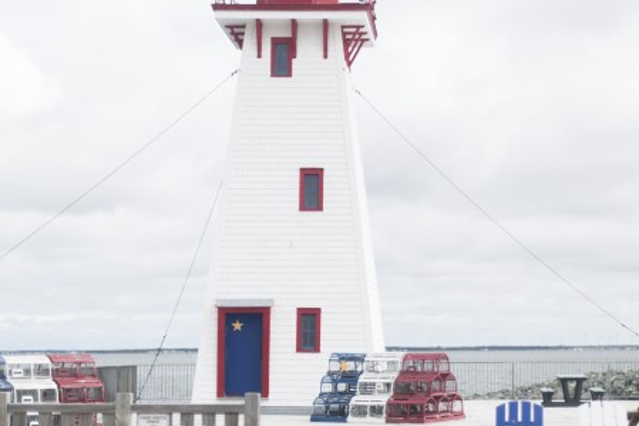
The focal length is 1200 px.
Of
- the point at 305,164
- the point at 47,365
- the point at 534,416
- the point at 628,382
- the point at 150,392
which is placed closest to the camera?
the point at 534,416

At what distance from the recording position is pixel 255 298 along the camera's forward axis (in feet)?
90.0

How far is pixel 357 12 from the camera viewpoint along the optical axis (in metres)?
28.0

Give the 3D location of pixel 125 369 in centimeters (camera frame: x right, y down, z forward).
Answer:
(-466, 377, 2961)

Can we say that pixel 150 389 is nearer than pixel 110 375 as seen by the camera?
No

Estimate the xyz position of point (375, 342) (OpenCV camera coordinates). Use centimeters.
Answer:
(127, 296, 2765)

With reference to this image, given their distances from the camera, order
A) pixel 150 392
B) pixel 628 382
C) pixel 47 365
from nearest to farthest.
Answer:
1. pixel 47 365
2. pixel 628 382
3. pixel 150 392

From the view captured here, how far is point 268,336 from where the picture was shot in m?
27.3

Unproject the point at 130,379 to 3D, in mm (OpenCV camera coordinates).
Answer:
(-4696, 4138, 30516)

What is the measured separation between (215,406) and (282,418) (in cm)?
1345

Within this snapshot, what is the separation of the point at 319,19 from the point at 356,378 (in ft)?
27.8

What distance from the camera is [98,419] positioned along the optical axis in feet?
75.8

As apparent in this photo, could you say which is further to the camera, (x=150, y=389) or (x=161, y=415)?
(x=150, y=389)

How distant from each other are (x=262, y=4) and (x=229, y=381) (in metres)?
8.71

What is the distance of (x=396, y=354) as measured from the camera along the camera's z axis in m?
25.8

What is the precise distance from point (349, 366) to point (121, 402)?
1338cm

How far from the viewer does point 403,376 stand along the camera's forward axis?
24.9 m

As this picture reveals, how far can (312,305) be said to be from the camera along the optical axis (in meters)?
27.4

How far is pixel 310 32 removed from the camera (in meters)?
28.6

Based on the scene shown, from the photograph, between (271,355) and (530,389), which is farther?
(530,389)

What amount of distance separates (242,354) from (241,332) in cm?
48

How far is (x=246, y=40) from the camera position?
94.4 feet

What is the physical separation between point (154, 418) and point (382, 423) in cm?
1146
